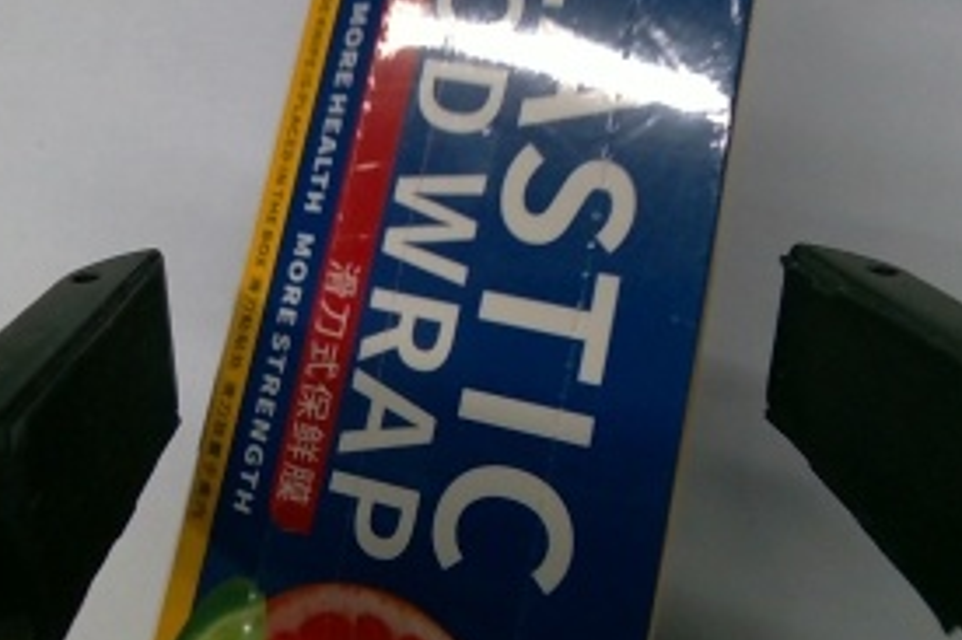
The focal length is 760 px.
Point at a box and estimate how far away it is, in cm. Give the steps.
Pixel: (432, 494)
Edge pixels: (262, 198), (707, 272)
Span in pixels = √((707 − 262)² + (272 − 198)²) = 451 px
Physical span ≈ 4.9 cm
Depth = focal length × physical span / span in pixels = 760 × 4.9 / 451 = 8.3 cm
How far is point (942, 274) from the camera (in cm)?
12.5
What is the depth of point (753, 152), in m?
0.13
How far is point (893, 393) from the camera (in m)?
0.07
